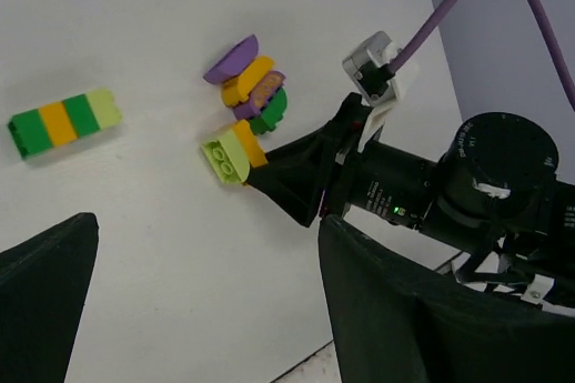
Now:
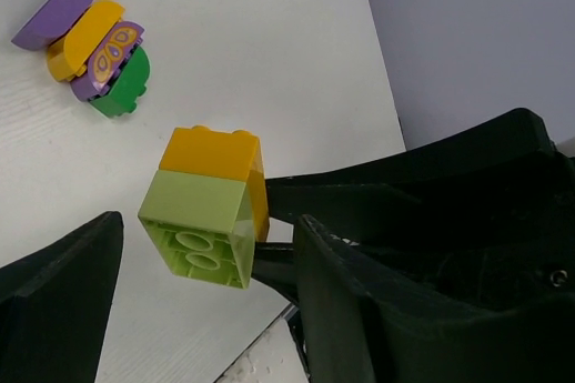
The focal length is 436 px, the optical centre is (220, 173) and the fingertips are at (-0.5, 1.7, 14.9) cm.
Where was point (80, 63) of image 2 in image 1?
[245, 94]
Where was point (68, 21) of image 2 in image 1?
[241, 66]
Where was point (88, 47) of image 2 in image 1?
[252, 83]
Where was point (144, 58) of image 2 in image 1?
[284, 96]
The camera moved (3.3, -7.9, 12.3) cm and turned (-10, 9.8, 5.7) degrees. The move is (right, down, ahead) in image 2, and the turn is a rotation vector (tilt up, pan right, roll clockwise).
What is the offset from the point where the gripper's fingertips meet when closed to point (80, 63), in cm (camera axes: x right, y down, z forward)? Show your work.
In image 1: (245, 94)
Lens distortion: small
Corrected for the turn = (245, 94) rotated by (10, -9.8, -5.7) degrees = (157, 13)
Parallax in x = 157 − 80 = 77 px
Pixels from centre = 157 − 220 = -63 px
Depth = (focal length × move right − pixels from centre × move ahead) ÷ parallax = (436 × 3.3 − (-63) × 12.3) ÷ 77 = (1438.8 − (-774.9)) ÷ 77 = 2213.7 ÷ 77 = 28.7 cm
Right of the camera ≈ -9.4 cm
Down from the camera ≈ -7.3 cm
From the fingertips = (right, down, depth) − fingertips = (-9.4, -7.3, 28.7) − (-0.5, 1.7, 14.9) = (-8.9, -9.0, 13.8) cm
Between the fingers? no
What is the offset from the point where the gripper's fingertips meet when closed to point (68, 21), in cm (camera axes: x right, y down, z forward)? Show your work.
In image 1: (241, 66)
Lens distortion: small
Corrected for the turn = (241, 66) rotated by (10, -9.8, -5.7) degrees = (150, -18)
Parallax in x = 150 − 68 = 82 px
Pixels from centre = 150 − 220 = -70 px
Depth = (focal length × move right − pixels from centre × move ahead) ÷ parallax = (436 × 3.3 − (-70) × 12.3) ÷ 82 = (1438.8 − (-861)) ÷ 82 = 2299.8 ÷ 82 = 28.0 cm
Right of the camera = (x − centre x) × depth ÷ focal length = (68 − 220) × 28.0 ÷ 436 = -9.8 cm
Down from the camera = (y − centre y) × depth ÷ focal length = (21 − 173) × 28.0 ÷ 436 = -9.8 cm
From the fingertips = (right, down, depth) − fingertips = (-9.8, -9.8, 28.0) − (-0.5, 1.7, 14.9) = (-9.3, -11.5, 13.1) cm
Between the fingers? no
